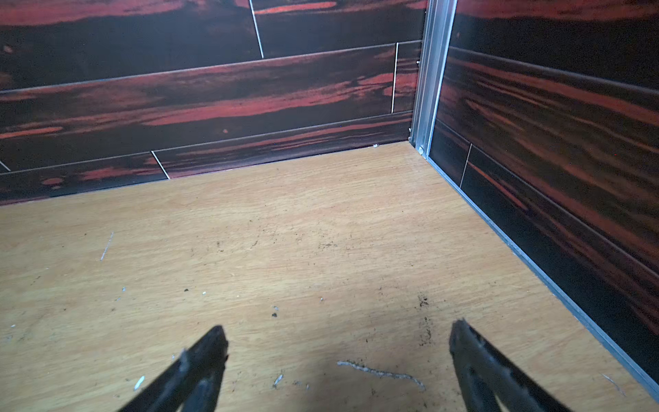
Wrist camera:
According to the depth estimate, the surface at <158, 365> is 19 centimeters from the camera.
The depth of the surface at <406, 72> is 42 centimeters.
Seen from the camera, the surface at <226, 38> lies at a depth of 34 centimeters.
